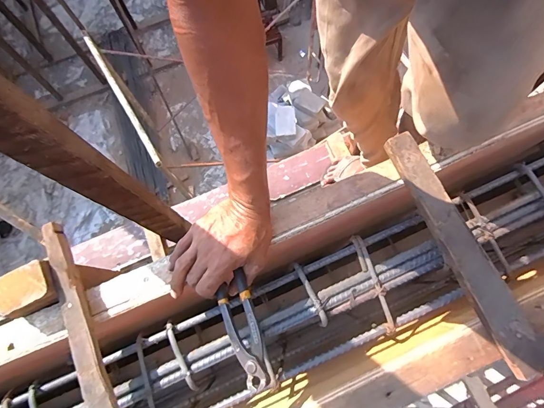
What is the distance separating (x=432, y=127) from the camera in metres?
0.421

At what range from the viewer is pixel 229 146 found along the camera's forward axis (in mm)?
388

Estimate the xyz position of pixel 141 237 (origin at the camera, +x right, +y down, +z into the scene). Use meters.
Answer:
(-0.716, 0.183, 1.893)

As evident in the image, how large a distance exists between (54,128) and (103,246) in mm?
1460

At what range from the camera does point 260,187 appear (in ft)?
1.384

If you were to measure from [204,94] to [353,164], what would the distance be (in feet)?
2.540

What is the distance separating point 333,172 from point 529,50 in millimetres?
733

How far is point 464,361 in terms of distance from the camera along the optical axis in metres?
0.429

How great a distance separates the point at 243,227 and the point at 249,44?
0.211 meters

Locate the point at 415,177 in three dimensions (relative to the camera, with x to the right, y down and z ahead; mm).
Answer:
(196, -36, 464)

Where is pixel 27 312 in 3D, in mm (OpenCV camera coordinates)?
(-315, 140, 446)

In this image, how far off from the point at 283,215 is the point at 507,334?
0.314 meters

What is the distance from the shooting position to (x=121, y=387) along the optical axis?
0.464 m

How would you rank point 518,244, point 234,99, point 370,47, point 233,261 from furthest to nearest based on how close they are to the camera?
1. point 518,244
2. point 370,47
3. point 233,261
4. point 234,99

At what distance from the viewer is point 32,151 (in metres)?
0.525

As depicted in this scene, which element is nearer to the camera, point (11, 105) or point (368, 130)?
point (11, 105)

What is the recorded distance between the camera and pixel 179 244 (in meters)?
0.451

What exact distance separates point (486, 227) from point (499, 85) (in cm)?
22.3

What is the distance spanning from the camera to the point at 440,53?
38.1 cm

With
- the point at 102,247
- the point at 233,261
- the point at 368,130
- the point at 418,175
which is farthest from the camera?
the point at 102,247

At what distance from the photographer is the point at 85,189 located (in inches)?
25.92

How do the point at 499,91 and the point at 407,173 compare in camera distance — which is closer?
the point at 499,91

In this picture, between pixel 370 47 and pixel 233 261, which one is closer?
pixel 233 261
